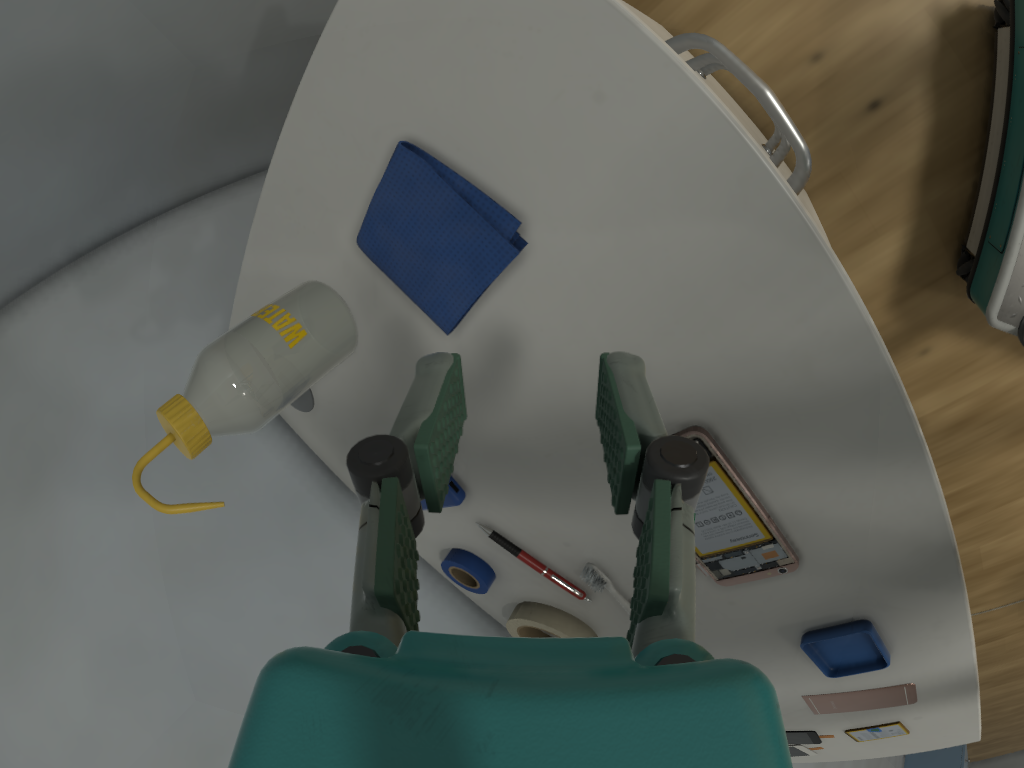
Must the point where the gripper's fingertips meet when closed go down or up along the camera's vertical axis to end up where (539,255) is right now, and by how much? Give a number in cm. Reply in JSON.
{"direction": "up", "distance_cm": 7.8}

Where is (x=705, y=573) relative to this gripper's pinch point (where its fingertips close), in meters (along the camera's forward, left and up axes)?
(0.190, -0.147, -0.141)

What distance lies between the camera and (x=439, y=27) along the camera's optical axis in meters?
0.191

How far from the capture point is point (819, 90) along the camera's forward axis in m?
0.596

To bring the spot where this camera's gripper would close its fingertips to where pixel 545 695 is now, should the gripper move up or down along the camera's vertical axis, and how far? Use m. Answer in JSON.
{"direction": "down", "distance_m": 0.028}

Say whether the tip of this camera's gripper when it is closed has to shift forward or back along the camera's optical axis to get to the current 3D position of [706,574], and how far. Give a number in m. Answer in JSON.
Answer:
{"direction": "forward", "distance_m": 0.190}

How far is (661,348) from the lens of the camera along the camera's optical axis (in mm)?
245

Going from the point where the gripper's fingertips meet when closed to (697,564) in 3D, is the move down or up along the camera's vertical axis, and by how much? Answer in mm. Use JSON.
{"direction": "down", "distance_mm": 131}

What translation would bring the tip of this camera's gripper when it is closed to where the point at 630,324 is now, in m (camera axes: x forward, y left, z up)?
(0.110, -0.059, 0.040)

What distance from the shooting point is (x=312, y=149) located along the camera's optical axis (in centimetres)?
27.5

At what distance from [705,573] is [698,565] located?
0.012 meters

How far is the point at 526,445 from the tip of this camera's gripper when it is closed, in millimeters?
211

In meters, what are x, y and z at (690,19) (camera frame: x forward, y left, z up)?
(0.631, -0.326, 0.667)

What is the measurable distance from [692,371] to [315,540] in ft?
1.525

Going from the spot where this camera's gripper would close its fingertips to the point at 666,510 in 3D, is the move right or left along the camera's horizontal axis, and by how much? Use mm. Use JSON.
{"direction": "right", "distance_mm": 25}

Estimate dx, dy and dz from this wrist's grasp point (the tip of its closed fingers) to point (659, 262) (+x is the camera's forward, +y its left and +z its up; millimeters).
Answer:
(82, -68, 68)

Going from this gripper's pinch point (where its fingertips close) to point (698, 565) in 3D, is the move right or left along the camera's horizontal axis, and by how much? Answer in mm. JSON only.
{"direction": "right", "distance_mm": 139}

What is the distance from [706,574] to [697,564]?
1.5 cm

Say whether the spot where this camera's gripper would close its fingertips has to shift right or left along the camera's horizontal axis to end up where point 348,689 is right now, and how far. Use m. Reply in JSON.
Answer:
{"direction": "left", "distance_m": 0.025}

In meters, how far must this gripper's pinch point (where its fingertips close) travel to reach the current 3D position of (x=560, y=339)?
0.144
